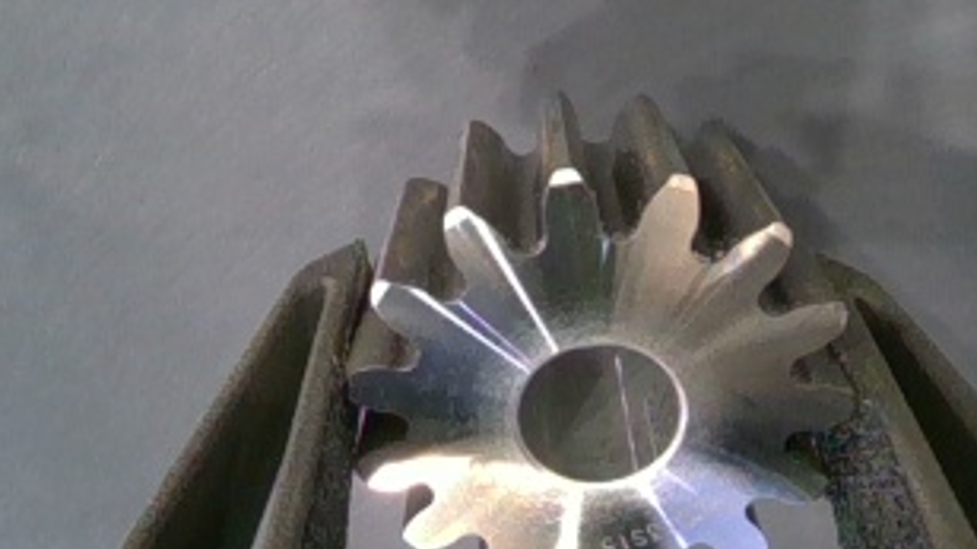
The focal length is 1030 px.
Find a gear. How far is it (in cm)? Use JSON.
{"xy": [597, 385], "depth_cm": 10.3}
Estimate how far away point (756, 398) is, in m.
0.10
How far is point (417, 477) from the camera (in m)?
0.10
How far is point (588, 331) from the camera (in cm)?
9.8
